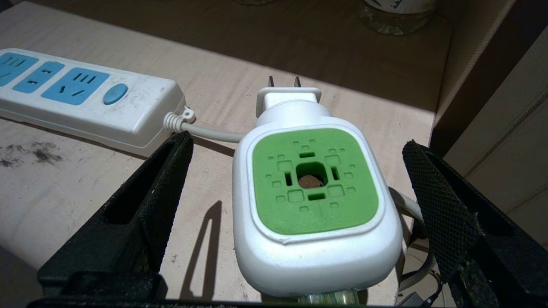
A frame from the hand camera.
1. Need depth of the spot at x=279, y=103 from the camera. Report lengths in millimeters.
116 mm
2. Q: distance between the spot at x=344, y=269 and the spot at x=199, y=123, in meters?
0.169 m
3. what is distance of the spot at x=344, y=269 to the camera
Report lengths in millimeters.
74 mm
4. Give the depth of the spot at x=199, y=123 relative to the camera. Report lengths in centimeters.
21.5 cm
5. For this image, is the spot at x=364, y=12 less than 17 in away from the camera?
Yes
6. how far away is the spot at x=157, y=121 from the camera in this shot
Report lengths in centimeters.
19.2 cm
